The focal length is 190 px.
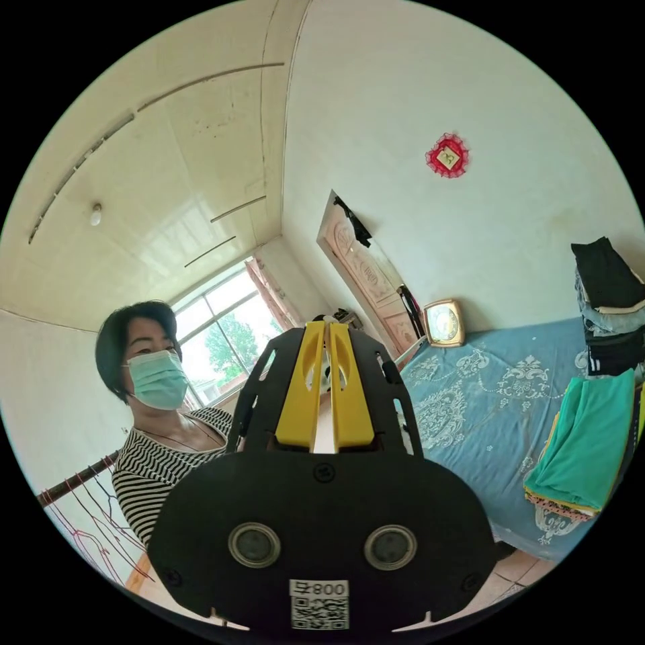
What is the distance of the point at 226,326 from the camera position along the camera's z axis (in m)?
3.51

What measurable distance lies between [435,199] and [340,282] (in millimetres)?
1898

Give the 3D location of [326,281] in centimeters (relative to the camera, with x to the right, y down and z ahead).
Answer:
(3.7, -79.4, 314.1)

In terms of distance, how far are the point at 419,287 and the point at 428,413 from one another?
105.1 centimetres

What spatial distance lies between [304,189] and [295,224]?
2.766ft

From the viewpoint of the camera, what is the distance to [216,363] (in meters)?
3.39

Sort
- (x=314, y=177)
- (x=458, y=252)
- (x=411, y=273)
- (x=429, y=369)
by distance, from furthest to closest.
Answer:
(x=314, y=177), (x=411, y=273), (x=429, y=369), (x=458, y=252)

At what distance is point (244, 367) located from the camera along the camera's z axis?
11.387 ft

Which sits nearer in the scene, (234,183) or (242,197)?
(234,183)

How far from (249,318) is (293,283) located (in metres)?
1.12

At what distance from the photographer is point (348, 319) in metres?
2.77

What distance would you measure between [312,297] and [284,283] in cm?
61.7

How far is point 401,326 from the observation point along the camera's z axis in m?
2.12

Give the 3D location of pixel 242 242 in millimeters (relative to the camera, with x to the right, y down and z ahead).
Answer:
(-1525, -1590, 3124)

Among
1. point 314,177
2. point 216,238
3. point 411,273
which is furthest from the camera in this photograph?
point 216,238

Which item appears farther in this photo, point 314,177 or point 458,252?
point 314,177

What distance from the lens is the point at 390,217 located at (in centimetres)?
130.2

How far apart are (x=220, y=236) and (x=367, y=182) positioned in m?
2.47

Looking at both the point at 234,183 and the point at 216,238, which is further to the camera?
the point at 216,238

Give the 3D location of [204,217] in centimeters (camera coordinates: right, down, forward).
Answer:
(-164.0, -151.1, 200.2)

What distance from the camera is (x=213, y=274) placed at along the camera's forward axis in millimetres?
3326

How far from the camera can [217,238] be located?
2572 millimetres

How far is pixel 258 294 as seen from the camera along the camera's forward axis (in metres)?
3.69
